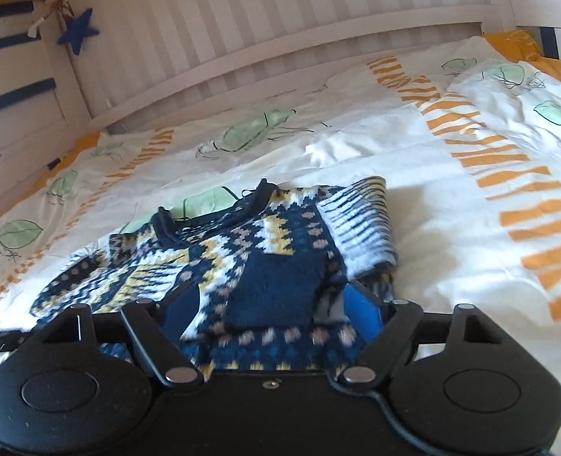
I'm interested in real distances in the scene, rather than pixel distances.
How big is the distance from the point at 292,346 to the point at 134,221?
371 millimetres

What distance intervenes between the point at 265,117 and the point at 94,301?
0.692m

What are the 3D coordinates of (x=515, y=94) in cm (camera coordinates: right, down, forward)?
(42.5, -23.2, 37.9)

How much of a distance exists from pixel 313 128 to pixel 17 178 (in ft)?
3.636

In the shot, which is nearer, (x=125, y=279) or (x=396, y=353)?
(x=396, y=353)

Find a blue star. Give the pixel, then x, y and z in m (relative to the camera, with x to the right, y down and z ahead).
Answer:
(79, 32), at (-0.925, -0.889, 0.936)

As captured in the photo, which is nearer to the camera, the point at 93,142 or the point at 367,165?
the point at 367,165

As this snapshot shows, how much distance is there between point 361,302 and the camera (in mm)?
109

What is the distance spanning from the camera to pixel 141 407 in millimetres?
45

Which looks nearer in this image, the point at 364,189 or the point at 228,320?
the point at 228,320

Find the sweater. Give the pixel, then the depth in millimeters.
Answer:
(269, 251), 256 millimeters

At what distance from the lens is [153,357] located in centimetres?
6.1

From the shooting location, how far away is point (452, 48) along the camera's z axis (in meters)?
0.699

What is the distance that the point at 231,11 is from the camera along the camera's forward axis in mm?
902

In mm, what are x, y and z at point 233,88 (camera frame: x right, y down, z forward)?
(-179, -536, 1069)

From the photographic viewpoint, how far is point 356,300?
11.2 centimetres

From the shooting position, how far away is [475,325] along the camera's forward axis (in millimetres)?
75

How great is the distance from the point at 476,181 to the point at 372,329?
0.241 m

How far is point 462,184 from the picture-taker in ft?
0.848
